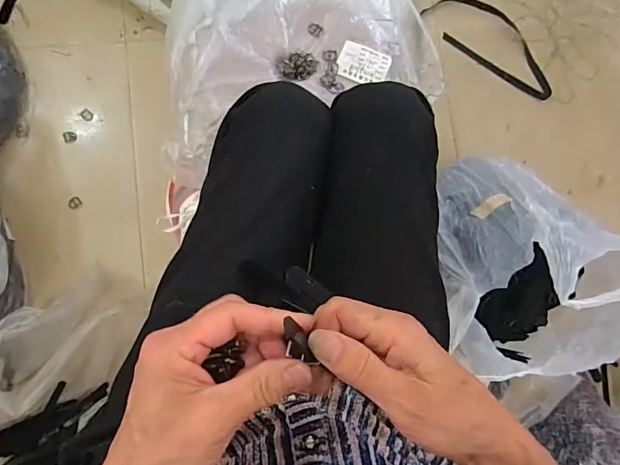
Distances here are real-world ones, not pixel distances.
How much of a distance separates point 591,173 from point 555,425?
496 mm

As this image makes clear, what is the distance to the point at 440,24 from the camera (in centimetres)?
87.4

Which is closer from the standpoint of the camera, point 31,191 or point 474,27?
point 31,191

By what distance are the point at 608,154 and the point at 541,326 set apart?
0.44 m

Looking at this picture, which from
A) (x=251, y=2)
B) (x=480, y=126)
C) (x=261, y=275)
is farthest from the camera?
(x=480, y=126)

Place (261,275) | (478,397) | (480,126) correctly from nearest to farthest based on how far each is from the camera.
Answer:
(478,397), (261,275), (480,126)

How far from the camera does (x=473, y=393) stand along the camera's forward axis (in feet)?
0.72

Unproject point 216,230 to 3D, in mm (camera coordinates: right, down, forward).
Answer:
(-79, -2, 364)

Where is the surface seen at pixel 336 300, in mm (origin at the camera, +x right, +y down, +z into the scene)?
(15, 39, 242)

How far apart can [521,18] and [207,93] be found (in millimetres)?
707

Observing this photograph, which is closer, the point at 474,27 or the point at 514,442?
the point at 514,442

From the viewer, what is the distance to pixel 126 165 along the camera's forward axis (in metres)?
0.78

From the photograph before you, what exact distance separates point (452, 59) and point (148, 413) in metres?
0.84

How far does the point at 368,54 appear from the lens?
0.64 meters

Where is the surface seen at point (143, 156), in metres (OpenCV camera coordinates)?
(-0.304, -0.138, 0.785)

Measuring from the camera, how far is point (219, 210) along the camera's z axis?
0.37 metres

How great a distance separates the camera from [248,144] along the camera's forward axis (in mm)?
366

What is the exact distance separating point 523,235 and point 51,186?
30.25 inches

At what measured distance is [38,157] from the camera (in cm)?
75.8

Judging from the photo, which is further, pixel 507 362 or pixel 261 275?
pixel 507 362

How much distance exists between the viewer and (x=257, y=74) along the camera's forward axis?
2.029 ft

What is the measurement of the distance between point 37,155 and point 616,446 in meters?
1.07

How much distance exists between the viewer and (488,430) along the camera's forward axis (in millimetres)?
217
